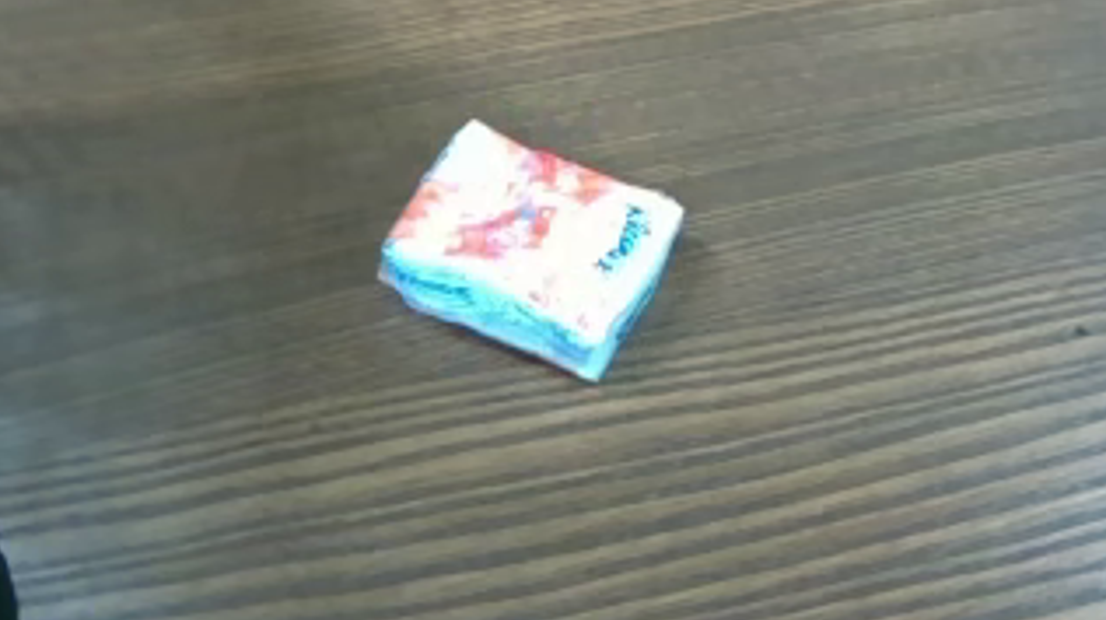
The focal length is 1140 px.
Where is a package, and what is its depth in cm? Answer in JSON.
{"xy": [523, 253], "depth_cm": 31.2}
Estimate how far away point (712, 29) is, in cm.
40.9
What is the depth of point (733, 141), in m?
0.38
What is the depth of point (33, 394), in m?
0.31
